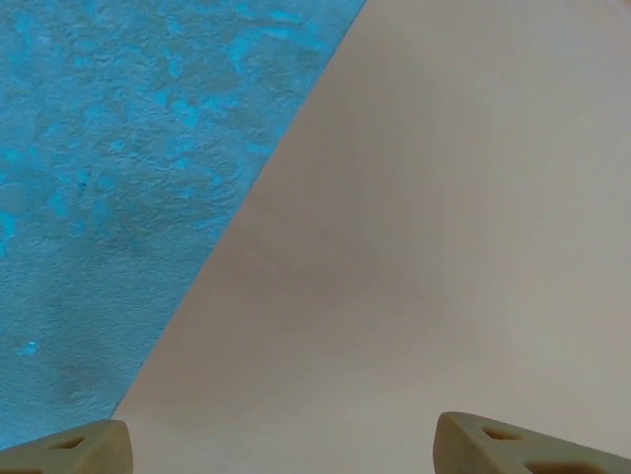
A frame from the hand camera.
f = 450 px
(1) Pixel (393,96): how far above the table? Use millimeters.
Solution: It's 0 mm up.
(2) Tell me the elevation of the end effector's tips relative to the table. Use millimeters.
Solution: The tips are 26 mm up.
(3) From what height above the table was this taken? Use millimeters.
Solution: It's 113 mm up.
